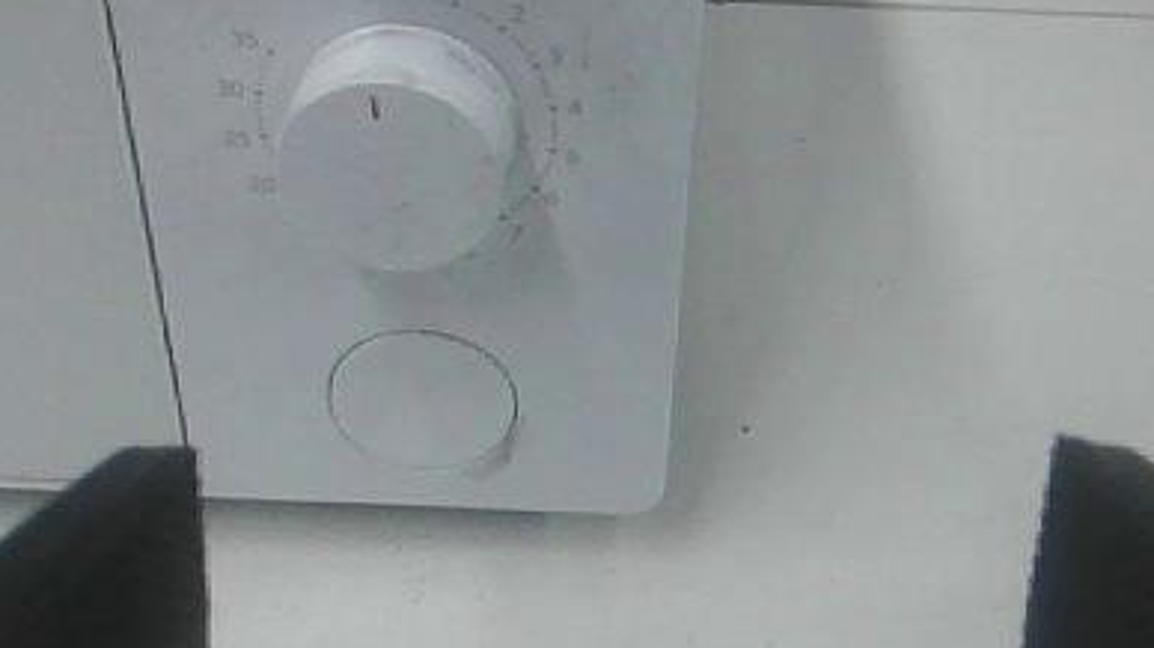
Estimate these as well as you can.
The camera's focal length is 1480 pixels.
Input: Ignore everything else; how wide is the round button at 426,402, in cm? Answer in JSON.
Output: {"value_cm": 3.4}
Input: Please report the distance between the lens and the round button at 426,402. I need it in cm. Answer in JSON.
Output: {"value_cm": 27.7}
